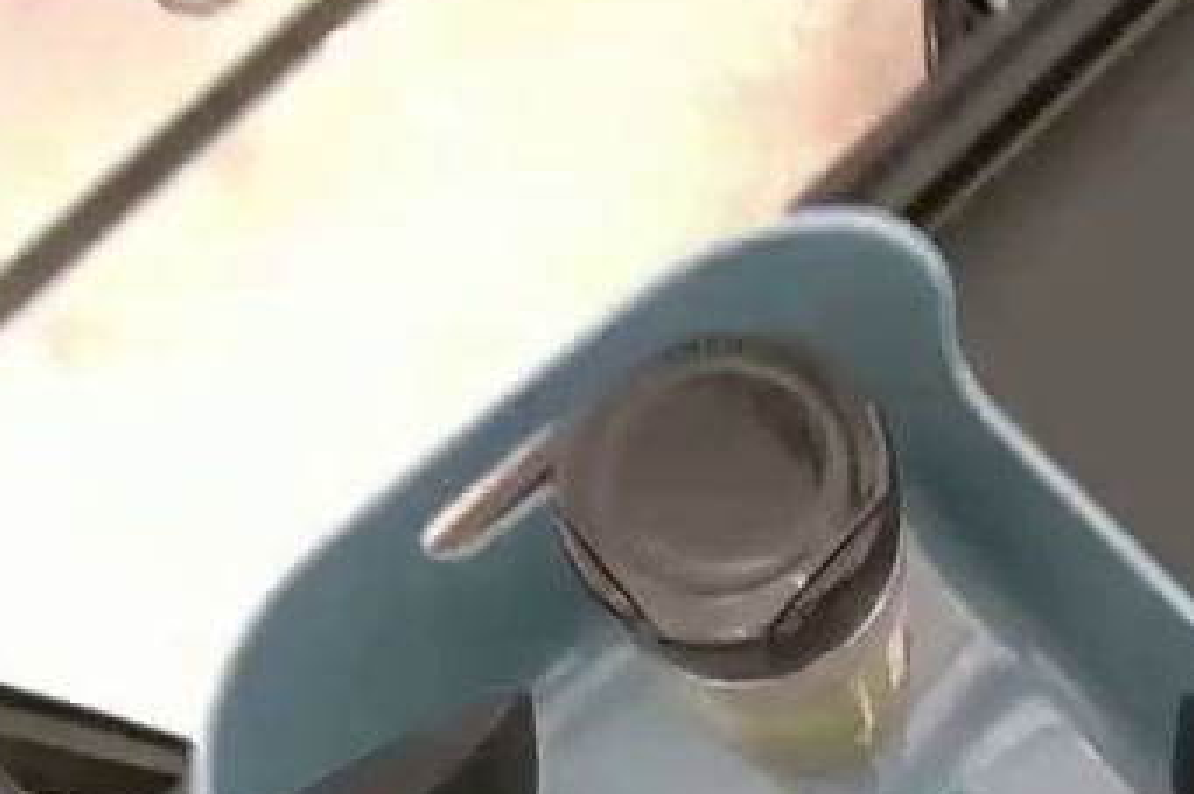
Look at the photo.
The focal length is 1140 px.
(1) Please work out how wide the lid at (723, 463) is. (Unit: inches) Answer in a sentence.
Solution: The real-world width of the lid at (723, 463) is close to 1.9 inches.
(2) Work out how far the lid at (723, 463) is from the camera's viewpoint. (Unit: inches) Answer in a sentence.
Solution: The camera is separated from the lid at (723, 463) by 6.3 inches.
